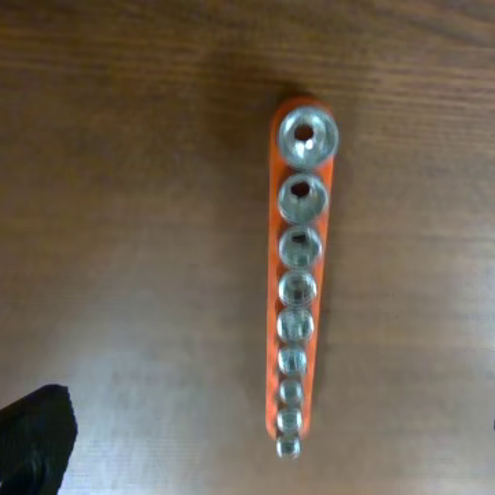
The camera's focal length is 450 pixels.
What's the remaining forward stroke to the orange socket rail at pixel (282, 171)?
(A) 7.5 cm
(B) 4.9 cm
B

